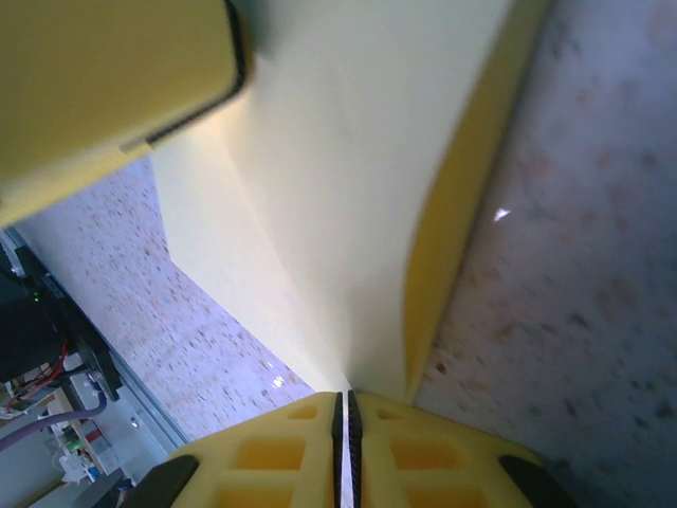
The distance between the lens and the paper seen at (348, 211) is 7 cm.
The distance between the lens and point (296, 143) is 7 cm.
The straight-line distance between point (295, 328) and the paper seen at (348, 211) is 4 cm.
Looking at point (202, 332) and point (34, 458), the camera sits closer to point (202, 332).
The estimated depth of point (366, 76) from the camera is 6 cm.
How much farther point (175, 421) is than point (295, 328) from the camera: 15 cm.
